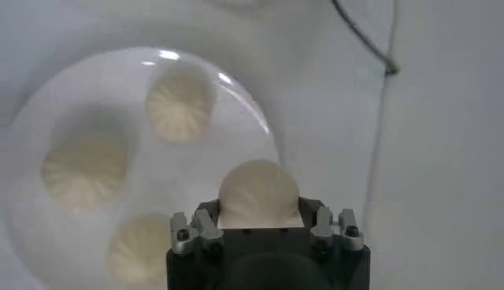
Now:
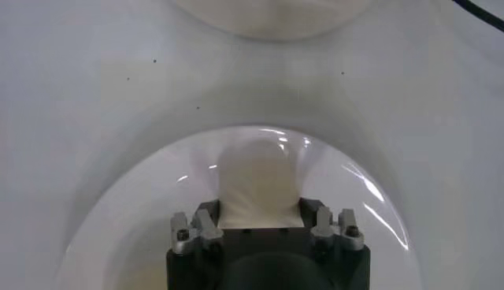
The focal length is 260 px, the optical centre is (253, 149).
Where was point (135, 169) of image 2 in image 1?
[88, 63]
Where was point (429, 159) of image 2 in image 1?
[306, 115]
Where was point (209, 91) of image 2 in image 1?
[156, 25]
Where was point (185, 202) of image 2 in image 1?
[123, 100]
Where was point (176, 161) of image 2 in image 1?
[121, 66]
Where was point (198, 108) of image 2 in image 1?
[145, 35]
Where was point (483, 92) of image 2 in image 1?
[350, 79]
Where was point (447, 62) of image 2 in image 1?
[332, 53]
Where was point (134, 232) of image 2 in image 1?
[78, 112]
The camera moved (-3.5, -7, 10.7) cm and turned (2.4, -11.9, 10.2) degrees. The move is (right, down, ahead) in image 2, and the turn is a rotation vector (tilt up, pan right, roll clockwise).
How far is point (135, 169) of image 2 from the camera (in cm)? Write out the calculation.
In image 1: (88, 63)
Lens distortion: small
Without the rotation = (88, 63) rotated by (-2.4, 11.9, -10.2) degrees = (147, 106)
Shift in y = 106 - 169 = -63 px
Pixels from centre = 106 - 149 = -43 px
Depth = (focal length × move down - pixels from centre × move ahead) / shift = (260 × (-7) - (-43) × 10.7) / (-63) = (-1820 - (-460.1)) / (-63) = -1359.9 / (-63) = 21.6 cm
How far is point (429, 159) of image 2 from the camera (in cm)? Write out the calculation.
In image 1: (306, 115)
Lens distortion: small
Without the rotation = (306, 115) rotated by (-2.4, 11.9, -10.2) degrees = (358, 110)
Shift in x = 358 - 429 = -71 px
Pixels from centre = 358 - 253 = 105 px
Depth = (focal length × move right - pixels from centre × move ahead) / shift = (260 × (-3.5) - 105 × 10.7) / (-71) = (-910 - 1123.5) / (-71) = -2033.5 / (-71) = 28.6 cm
